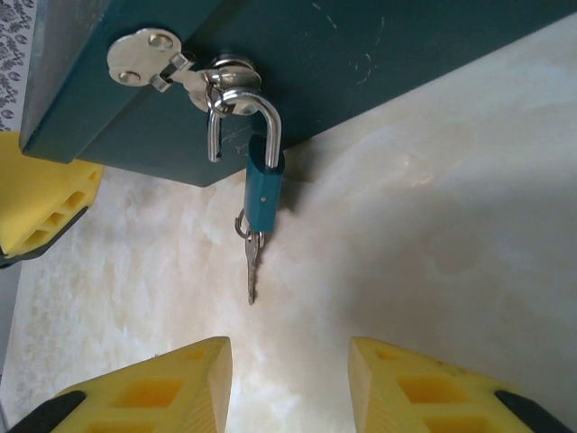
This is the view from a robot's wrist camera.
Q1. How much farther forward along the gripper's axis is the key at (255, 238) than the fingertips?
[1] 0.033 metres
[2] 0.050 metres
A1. 2

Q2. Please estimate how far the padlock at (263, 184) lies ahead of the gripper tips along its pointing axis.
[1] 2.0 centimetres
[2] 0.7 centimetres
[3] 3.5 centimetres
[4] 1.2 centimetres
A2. 3

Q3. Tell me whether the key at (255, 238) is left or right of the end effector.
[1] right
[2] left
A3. 2

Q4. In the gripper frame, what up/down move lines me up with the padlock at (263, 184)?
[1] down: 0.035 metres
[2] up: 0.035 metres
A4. 2

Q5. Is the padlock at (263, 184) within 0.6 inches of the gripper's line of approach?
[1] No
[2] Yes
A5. 1

